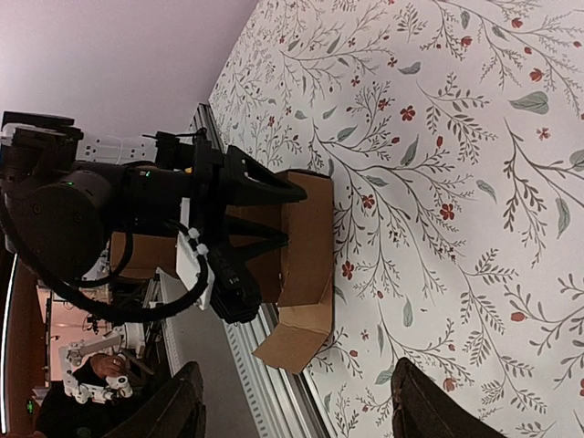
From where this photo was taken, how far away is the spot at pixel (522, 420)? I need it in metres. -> 0.151 metres.
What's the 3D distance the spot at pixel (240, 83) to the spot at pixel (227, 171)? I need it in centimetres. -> 45.1 centimetres.
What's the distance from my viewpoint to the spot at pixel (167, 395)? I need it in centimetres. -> 7.0 centimetres.
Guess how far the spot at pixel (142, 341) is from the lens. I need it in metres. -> 1.004 metres.
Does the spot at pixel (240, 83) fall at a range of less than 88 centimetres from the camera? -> Yes.
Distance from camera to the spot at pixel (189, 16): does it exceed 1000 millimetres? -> No.
